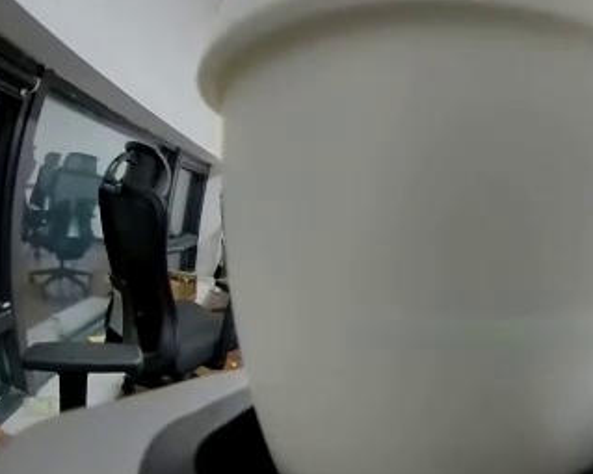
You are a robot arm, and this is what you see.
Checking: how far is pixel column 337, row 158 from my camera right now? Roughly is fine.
about 6 centimeters
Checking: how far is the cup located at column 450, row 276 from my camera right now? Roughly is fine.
about 5 centimeters
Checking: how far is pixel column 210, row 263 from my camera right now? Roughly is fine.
about 336 centimeters
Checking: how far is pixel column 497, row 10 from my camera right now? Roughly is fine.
about 4 centimeters
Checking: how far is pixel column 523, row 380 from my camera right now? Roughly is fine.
about 5 centimeters
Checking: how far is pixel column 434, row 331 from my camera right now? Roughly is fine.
about 6 centimeters
